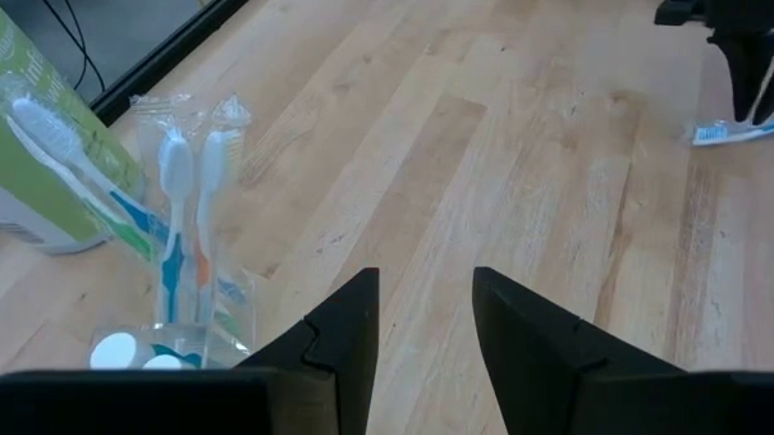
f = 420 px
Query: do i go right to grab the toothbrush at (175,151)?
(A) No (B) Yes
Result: (A)
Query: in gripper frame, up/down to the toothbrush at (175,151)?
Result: up 0.017 m
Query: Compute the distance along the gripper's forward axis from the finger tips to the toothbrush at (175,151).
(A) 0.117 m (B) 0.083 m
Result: (B)
